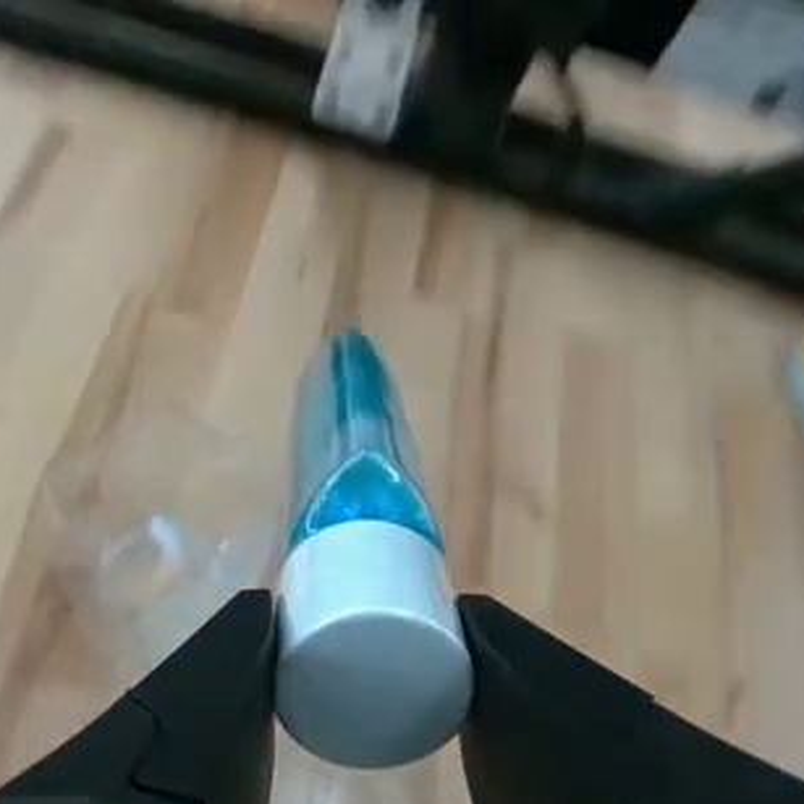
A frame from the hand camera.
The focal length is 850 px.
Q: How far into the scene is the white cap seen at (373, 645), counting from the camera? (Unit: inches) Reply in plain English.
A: In this image, the depth of the white cap seen at (373, 645) is roughly 3.5 inches.
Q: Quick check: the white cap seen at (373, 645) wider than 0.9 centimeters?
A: yes
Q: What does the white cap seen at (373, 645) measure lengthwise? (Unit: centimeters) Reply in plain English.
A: The overall length of the white cap seen at (373, 645) works out to 2.8 centimeters.
